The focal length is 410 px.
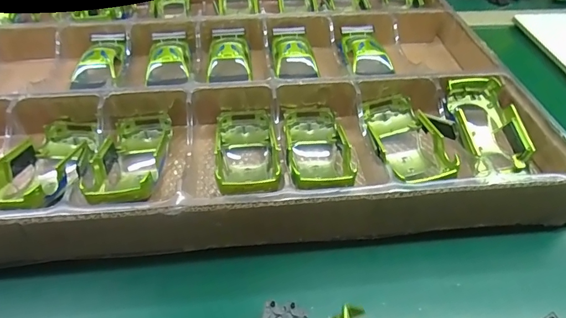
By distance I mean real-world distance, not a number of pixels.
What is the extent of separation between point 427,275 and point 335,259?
0.226ft

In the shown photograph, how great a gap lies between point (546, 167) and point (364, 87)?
0.180 meters

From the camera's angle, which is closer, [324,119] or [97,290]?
[97,290]

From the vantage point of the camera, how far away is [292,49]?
0.467 metres

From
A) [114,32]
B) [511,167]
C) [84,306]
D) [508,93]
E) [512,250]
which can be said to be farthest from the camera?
[114,32]

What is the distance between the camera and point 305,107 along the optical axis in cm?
42.6

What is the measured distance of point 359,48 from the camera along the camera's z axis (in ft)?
1.539

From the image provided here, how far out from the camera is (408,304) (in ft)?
0.964

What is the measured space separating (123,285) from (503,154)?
349 millimetres

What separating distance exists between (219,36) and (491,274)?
0.384 m

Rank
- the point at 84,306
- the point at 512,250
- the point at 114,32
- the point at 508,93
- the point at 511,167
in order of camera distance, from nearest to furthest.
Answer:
the point at 84,306, the point at 512,250, the point at 511,167, the point at 508,93, the point at 114,32

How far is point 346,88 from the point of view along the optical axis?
40.4cm

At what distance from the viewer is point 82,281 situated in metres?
0.305

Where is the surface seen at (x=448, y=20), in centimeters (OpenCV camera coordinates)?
(20.7, -17.2, 51.3)

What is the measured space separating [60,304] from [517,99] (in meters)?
0.432

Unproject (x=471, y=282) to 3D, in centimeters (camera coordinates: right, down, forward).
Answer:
(14.1, 9.3, 30.8)

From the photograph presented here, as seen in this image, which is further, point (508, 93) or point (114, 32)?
point (114, 32)

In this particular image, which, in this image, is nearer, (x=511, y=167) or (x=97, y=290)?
(x=97, y=290)

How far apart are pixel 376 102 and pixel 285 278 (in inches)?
8.28

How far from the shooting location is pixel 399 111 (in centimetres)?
41.8

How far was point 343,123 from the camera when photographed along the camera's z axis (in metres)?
0.415

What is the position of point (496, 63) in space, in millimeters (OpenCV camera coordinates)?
(224, -100, 433)

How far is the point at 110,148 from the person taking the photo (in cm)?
36.4
